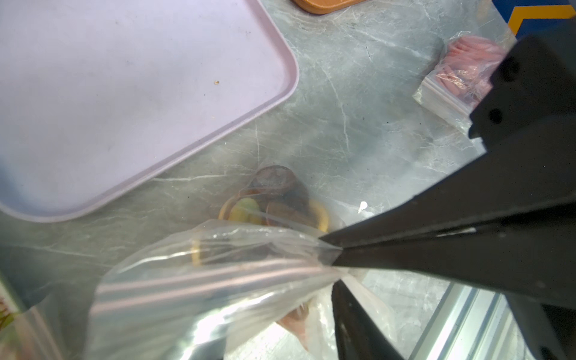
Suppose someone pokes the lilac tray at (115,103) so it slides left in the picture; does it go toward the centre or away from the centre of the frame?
Away from the centre.

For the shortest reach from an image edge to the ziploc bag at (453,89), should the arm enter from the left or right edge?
Right.

